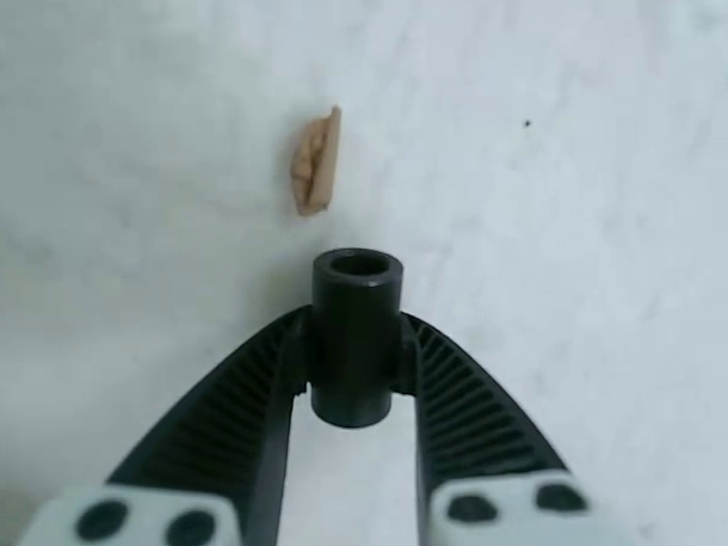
camera range to the black sleeve at 355,341 ... 11 cm
nearer the camera, the point at 102,523 or the point at 579,276 ... the point at 102,523
camera-to-point at 179,351 distance ... 12 cm
camera range to the point at 376,397 ... 12 cm
